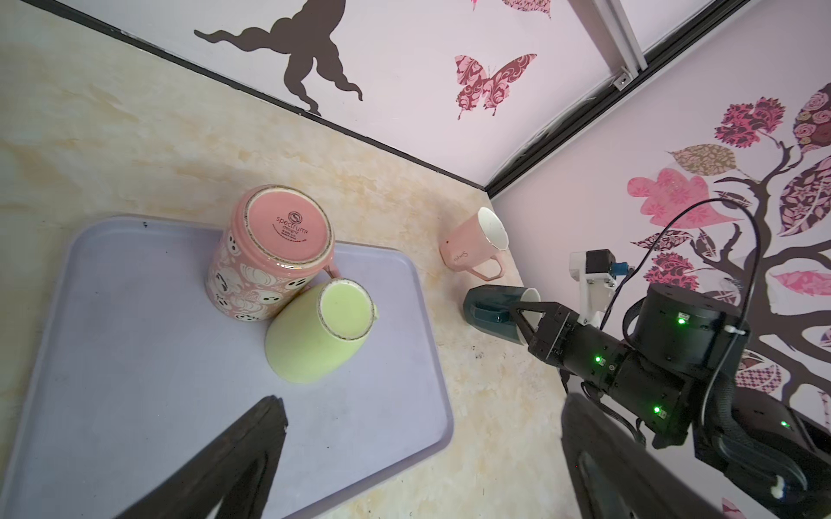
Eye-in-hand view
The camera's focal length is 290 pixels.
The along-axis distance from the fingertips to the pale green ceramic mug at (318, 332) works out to 5 inches.
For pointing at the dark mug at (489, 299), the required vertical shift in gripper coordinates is down.
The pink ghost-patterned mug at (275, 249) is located 7 inches from the end effector's fingertips.
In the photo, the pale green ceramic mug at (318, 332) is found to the left of the gripper.
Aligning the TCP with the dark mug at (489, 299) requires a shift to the right.
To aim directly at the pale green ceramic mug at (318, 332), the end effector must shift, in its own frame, down.
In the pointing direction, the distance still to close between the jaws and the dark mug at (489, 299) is 13 inches.
